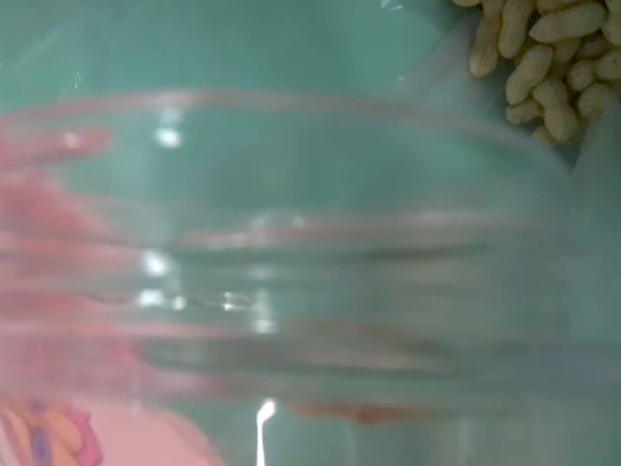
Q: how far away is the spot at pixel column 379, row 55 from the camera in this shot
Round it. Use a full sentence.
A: The camera sees the spot at pixel column 379, row 55 at a depth of 11 inches.
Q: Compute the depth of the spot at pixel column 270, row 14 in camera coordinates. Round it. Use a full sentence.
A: Looking through the camera, the spot at pixel column 270, row 14 is about 10 inches away.
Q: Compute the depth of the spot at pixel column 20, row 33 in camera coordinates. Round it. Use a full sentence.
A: In this image, the depth of the spot at pixel column 20, row 33 is roughly 7 inches.
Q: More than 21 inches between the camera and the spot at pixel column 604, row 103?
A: No.
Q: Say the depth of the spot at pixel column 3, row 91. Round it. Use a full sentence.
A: The camera is separated from the spot at pixel column 3, row 91 by 7 inches.
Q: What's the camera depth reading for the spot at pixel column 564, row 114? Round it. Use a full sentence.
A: The distance from the camera to the spot at pixel column 564, row 114 is 12 inches.
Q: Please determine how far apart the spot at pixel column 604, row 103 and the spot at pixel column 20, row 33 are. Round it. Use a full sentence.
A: As the crow flies, the spot at pixel column 604, row 103 to the spot at pixel column 20, row 33 is 10 inches.
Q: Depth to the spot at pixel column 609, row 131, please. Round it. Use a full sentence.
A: The camera's distance to the spot at pixel column 609, row 131 comes out to 11 inches.
